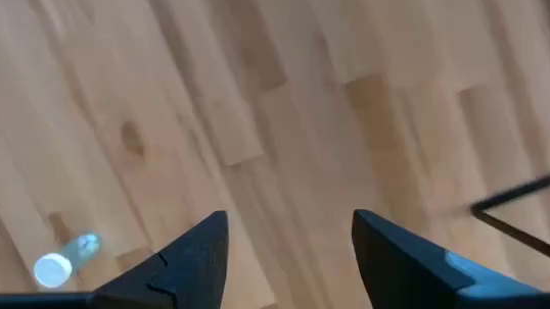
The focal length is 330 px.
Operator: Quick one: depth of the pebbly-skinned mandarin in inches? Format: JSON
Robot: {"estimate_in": null}
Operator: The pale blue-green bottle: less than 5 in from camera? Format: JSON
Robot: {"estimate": false}
